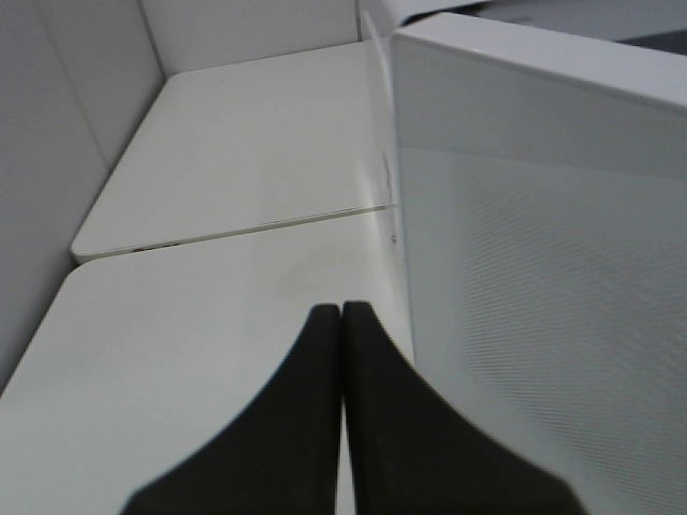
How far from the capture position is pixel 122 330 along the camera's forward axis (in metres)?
0.503

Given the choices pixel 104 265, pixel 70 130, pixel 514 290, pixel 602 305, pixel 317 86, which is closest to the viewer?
pixel 602 305

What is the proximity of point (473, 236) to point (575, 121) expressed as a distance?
0.307 feet

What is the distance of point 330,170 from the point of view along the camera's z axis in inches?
27.78

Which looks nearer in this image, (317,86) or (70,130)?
(70,130)

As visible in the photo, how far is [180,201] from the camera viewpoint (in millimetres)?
692

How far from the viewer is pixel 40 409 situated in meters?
0.436

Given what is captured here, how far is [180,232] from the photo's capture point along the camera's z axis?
2.066 ft

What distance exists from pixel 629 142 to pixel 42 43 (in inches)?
26.42

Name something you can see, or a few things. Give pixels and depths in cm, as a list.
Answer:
- open door (537, 269): 23.4 cm

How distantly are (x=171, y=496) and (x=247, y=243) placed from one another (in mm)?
545

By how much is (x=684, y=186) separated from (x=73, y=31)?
2.567 feet

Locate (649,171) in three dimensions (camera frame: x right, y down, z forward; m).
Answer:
(0.096, -0.020, 0.166)

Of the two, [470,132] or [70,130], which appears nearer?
[470,132]

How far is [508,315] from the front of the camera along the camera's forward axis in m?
0.265

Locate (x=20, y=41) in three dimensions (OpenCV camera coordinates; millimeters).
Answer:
(-351, -211, 585)

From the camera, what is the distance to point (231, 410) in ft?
1.331

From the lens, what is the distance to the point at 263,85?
1.029 meters
